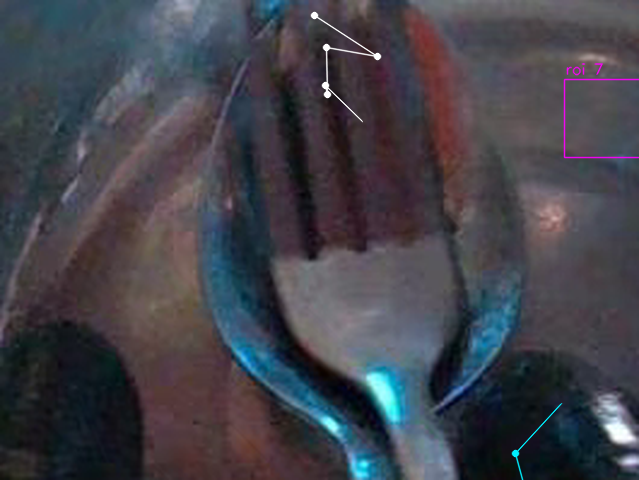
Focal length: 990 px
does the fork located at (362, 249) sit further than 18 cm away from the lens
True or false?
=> False
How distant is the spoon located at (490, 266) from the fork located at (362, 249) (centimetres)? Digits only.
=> 1.6
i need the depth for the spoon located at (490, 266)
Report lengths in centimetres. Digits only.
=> 12.2
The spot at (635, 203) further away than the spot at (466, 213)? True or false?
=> True
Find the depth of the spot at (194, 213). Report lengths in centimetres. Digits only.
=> 14.7
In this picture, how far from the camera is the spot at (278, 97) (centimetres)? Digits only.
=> 13.1
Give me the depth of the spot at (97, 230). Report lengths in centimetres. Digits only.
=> 14.5
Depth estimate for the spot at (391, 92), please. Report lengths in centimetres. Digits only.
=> 13.0
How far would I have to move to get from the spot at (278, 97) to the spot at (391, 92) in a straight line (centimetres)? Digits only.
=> 1.5
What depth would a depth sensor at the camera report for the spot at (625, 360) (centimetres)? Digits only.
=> 13.1
